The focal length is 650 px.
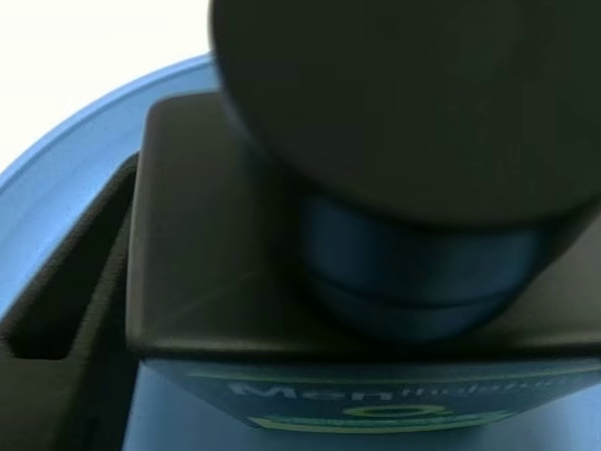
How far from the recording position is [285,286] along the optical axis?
7.0 cm

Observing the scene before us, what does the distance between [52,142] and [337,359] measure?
141 mm

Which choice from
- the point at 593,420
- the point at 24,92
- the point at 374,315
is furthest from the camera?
the point at 24,92

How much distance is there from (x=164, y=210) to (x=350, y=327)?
0.03 meters

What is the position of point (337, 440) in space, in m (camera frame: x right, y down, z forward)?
(0.009, 0.055, 0.168)

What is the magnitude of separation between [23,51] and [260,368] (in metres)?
0.20

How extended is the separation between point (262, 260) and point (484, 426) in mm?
118

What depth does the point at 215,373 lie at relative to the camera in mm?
74

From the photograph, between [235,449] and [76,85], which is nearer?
[235,449]

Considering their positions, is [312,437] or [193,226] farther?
[312,437]

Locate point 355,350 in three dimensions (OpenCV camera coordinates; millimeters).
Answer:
(6, 13, 68)

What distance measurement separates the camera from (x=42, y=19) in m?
0.24

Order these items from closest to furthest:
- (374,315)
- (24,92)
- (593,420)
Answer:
(374,315), (593,420), (24,92)

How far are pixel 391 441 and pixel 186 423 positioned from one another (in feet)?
0.17

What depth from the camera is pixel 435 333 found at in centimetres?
6.3

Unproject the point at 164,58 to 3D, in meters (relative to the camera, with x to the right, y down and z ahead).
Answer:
(-0.048, -0.059, 0.226)

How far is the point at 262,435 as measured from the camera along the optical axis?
169 mm

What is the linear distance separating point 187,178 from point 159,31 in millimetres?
171

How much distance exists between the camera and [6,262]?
18.0 centimetres

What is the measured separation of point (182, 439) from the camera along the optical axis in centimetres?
17.0

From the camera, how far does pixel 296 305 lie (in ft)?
0.23

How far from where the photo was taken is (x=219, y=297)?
0.07 m

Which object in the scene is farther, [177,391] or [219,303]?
[177,391]
